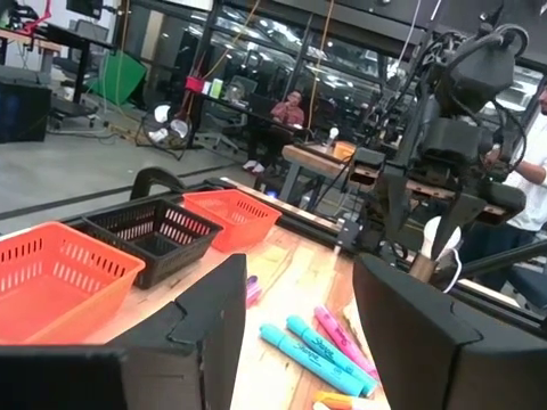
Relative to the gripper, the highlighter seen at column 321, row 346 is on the right.
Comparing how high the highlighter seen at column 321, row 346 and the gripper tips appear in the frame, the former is lower.
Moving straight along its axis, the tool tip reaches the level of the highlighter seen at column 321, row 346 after 233 mm.
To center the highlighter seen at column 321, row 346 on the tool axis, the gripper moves 46 mm right and 226 mm down.
